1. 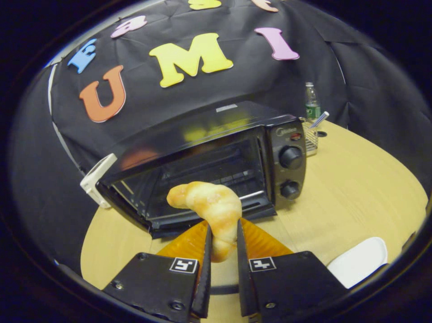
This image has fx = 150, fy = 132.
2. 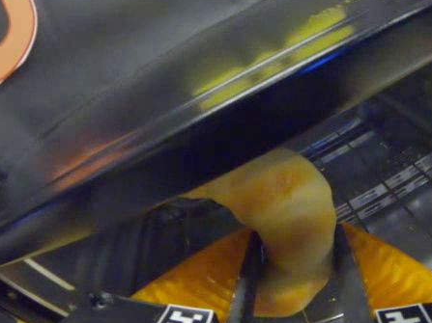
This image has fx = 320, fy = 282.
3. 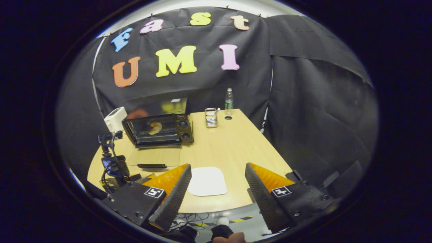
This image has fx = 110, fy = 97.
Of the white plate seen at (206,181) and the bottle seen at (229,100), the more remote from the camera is the bottle.
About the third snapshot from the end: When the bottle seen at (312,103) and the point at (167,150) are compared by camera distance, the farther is the bottle seen at (312,103).
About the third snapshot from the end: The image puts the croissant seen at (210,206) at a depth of 5.5 in.
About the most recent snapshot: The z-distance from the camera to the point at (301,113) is 26.3 in.
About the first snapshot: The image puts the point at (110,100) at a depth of 19.6 in.
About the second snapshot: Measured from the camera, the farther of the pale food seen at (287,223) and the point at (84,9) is the point at (84,9).
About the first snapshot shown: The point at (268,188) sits 9.1 in from the camera.
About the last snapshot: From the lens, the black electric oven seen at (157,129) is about 20.8 in away.
